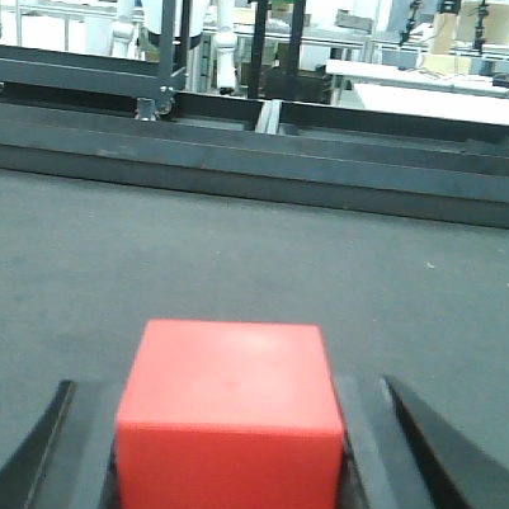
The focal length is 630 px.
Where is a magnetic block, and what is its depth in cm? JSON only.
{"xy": [230, 432], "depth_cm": 9.3}
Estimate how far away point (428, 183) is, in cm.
92.4
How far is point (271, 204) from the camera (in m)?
0.958
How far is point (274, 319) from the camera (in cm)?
64.5
